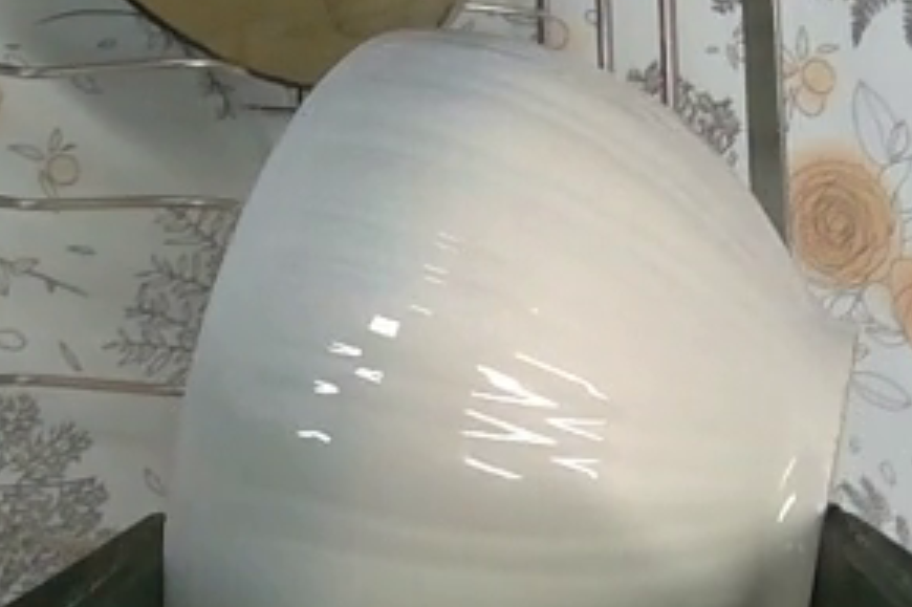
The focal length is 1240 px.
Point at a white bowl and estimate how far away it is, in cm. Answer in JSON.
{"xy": [479, 467], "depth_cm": 12.2}
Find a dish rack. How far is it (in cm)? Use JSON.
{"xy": [756, 86], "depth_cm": 23.6}
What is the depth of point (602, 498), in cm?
12.5
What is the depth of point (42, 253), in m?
0.301
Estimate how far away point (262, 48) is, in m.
0.235
